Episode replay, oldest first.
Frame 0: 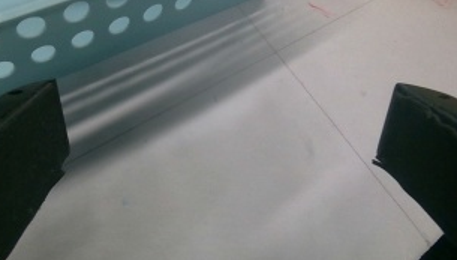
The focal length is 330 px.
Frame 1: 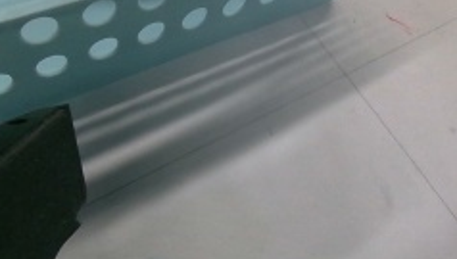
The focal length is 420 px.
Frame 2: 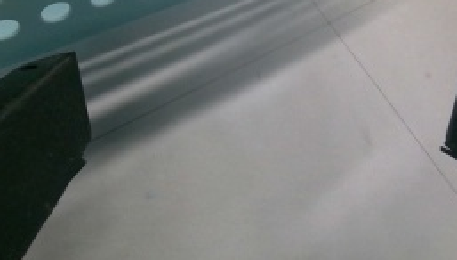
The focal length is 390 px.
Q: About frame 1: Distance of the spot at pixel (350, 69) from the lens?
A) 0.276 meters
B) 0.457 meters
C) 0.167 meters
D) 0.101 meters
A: C) 0.167 meters
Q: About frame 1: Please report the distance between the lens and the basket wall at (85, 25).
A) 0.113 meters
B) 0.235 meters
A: A) 0.113 meters
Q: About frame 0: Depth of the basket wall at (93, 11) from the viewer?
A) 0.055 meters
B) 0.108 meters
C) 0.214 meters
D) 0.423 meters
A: B) 0.108 meters
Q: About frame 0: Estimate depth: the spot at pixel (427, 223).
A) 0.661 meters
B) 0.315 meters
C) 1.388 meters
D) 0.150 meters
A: D) 0.150 meters
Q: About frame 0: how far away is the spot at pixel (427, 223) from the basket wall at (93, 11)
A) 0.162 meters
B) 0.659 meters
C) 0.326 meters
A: A) 0.162 meters
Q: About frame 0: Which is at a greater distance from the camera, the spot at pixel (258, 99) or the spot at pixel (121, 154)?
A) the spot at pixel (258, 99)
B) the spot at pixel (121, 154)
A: A) the spot at pixel (258, 99)
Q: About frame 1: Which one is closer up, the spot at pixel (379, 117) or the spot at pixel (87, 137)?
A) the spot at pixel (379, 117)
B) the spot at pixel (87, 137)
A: B) the spot at pixel (87, 137)
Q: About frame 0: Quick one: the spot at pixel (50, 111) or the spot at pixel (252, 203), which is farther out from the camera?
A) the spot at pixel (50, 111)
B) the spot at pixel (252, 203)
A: B) the spot at pixel (252, 203)
